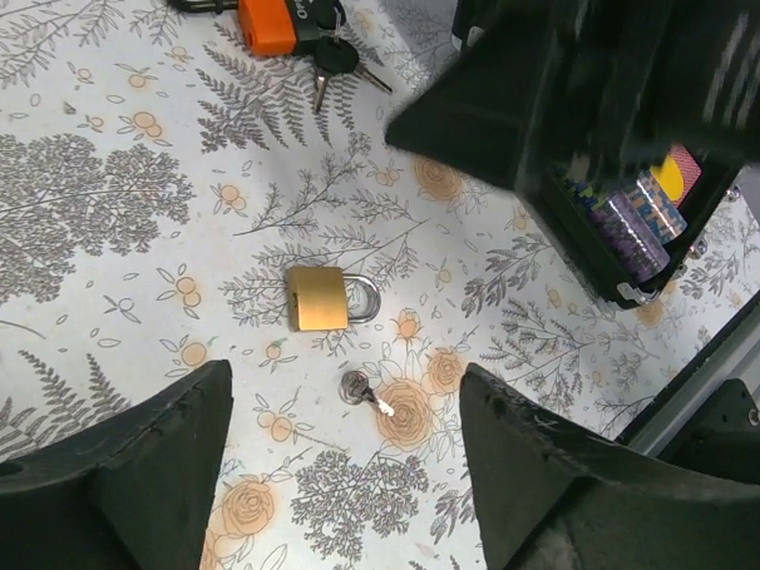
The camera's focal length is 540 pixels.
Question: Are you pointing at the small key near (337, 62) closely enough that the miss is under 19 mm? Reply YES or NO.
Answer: NO

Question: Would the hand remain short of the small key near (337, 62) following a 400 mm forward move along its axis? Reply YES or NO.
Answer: NO

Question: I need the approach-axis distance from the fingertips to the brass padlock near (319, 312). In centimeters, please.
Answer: 11.0 cm

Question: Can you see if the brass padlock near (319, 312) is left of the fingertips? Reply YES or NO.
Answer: YES

